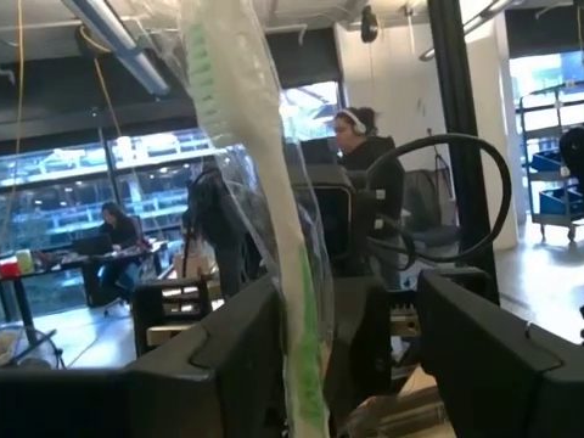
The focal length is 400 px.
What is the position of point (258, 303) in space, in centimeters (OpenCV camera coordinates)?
(-0.7, 1.8, 8.3)

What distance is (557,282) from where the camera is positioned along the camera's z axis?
3.096 metres

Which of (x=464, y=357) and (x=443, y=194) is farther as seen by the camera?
(x=443, y=194)

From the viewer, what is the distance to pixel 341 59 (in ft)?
14.074

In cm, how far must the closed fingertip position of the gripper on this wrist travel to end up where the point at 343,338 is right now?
6.3

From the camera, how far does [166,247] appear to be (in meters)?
3.936

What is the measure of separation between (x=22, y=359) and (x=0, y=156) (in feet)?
7.609

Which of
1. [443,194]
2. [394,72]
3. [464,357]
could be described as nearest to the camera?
[464,357]

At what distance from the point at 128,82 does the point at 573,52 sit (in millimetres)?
4992

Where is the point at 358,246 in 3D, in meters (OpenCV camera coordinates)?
(0.037, 0.015, 0.216)

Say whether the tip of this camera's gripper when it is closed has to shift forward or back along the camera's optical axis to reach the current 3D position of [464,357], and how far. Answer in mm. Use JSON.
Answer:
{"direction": "back", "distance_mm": 32}

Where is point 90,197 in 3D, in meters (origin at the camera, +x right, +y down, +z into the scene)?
(-2.095, -0.221, 4.265)

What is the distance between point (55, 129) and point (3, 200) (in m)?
0.909

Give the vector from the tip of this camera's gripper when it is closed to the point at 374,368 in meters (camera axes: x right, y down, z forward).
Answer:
(0.021, 0.051, 0.076)

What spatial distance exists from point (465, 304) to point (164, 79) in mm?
4275

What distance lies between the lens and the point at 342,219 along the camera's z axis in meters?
0.212

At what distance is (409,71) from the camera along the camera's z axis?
13.889ft

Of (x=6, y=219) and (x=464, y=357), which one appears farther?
(x=6, y=219)

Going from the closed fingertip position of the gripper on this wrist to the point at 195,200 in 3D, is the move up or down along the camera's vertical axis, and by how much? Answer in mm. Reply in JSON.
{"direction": "up", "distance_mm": 45}

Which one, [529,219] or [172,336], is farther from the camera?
[529,219]

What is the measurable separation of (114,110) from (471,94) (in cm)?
431.3

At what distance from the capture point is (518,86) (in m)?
4.365

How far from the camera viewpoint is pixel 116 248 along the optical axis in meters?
3.924

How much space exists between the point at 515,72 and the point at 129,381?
5.330 meters

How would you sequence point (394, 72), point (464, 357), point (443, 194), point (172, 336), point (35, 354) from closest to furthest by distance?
point (464, 357) → point (172, 336) → point (35, 354) → point (443, 194) → point (394, 72)

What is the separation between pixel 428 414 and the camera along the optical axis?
58.7 cm

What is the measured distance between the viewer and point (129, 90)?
4200mm
